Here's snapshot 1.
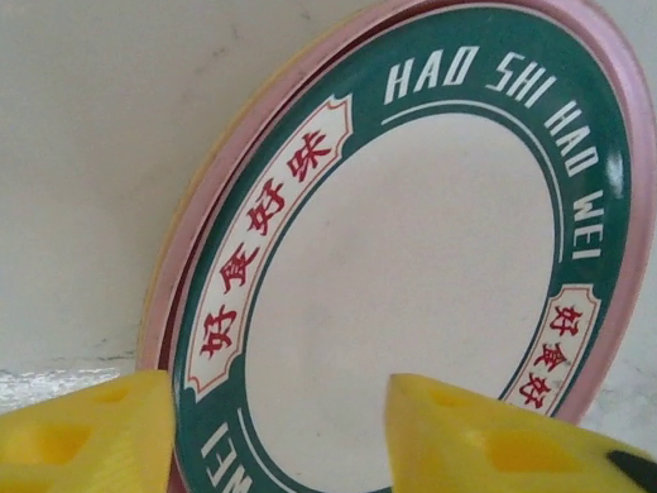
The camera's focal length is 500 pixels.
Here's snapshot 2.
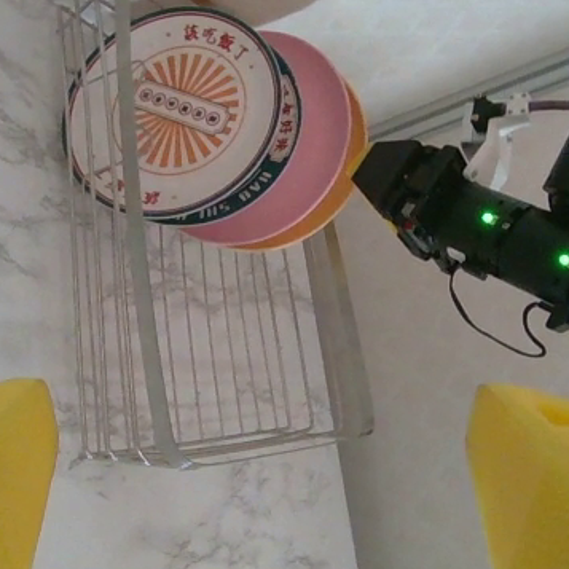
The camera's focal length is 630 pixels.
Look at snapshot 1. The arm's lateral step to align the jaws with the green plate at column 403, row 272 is 4 centimeters right.
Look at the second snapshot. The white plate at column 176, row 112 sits 42 centimeters from the gripper's fingertips.
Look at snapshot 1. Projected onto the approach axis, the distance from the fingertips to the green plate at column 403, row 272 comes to 8 centimeters.
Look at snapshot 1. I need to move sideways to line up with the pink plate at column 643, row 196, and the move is 13 centimeters right.
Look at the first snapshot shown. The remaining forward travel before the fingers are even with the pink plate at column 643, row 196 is 10 centimeters.
